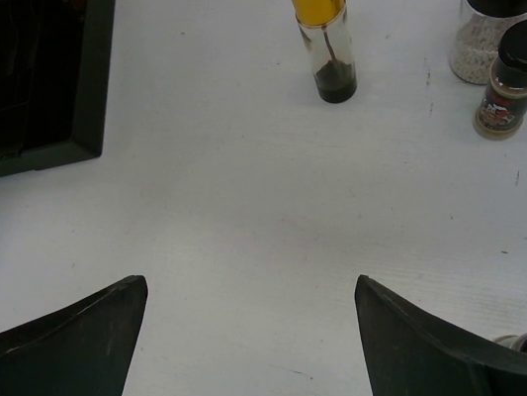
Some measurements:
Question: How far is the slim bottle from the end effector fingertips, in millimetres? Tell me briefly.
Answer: It measures 272mm.

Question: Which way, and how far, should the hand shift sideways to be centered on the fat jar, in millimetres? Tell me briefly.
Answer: Roughly 188mm to the right.

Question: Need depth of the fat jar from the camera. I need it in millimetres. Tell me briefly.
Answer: It's 331mm away.

